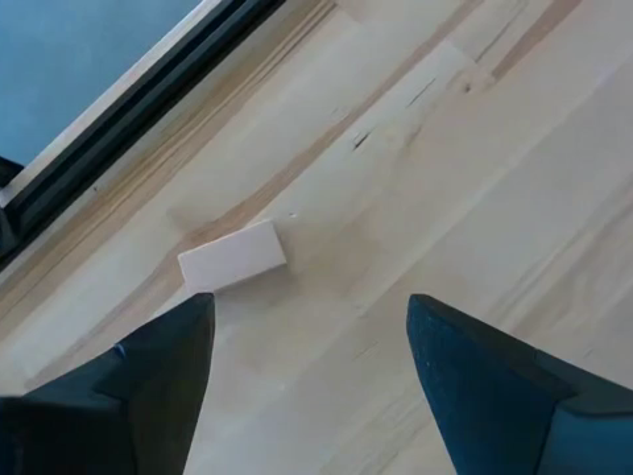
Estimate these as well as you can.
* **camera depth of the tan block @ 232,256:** 10 in
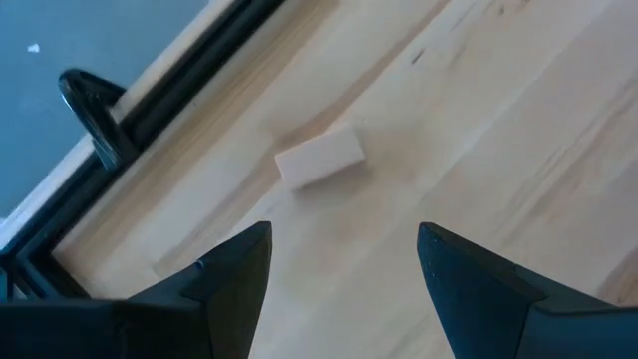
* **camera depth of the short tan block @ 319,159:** 9 in
